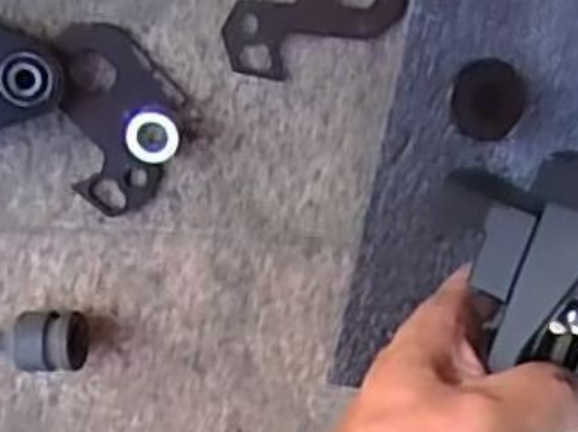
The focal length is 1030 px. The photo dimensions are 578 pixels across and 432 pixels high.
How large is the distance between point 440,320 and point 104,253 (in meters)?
0.148

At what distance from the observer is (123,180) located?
1.391ft

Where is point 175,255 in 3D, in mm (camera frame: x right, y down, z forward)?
(-47, 16, 427)

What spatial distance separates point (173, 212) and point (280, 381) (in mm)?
84

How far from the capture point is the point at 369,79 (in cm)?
42.6

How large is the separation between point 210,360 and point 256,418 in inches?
1.27

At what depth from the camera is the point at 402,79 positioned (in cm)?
41.6

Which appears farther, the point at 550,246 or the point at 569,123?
the point at 569,123

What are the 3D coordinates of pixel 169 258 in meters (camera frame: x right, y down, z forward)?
(-0.049, 0.018, 0.427)

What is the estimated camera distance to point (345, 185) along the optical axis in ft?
1.408

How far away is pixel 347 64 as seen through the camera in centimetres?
42.4

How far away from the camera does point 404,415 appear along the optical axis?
1.077 ft

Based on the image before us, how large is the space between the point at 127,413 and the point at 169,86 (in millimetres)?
138

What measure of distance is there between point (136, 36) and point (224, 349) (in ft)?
0.438

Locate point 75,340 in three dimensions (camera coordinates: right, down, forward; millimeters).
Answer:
(-85, 50, 413)

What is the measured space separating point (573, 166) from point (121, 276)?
0.194 m

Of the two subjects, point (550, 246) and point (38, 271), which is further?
point (38, 271)

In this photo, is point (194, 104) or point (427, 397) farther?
point (194, 104)

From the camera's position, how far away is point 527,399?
32.4 centimetres

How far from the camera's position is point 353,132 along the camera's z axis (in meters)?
0.427

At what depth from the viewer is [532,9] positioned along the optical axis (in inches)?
16.36
